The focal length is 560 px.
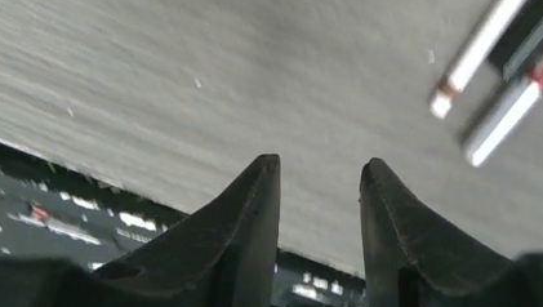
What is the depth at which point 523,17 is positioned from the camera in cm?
20.0

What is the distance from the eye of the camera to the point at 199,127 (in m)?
0.233

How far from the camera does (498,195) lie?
0.242m

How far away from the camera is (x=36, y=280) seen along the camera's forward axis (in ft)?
0.117

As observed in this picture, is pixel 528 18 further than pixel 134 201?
No

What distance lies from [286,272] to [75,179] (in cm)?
10.2

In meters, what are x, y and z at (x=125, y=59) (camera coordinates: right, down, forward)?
(-0.056, -0.037, 0.221)

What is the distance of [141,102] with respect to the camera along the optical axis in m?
0.229

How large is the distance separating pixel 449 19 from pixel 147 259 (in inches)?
6.48

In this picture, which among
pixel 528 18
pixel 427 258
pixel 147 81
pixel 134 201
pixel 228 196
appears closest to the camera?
pixel 427 258

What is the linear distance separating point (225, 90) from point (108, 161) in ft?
0.193

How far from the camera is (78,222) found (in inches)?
10.08

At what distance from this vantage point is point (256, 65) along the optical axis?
0.719 ft

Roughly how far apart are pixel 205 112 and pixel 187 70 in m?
0.019

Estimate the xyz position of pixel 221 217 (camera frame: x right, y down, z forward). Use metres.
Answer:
(-0.009, 0.011, 0.103)

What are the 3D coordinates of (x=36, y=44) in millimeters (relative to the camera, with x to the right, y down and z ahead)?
(-89, -42, 219)

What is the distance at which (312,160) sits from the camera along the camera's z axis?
0.780ft

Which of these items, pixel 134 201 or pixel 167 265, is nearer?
pixel 167 265

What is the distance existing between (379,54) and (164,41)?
0.084 m

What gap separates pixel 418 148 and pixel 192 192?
98 mm

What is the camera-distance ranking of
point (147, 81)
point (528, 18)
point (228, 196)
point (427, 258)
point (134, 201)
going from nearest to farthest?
point (427, 258) < point (228, 196) < point (528, 18) < point (147, 81) < point (134, 201)

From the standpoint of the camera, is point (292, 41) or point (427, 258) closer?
point (427, 258)

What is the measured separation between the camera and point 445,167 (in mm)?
236
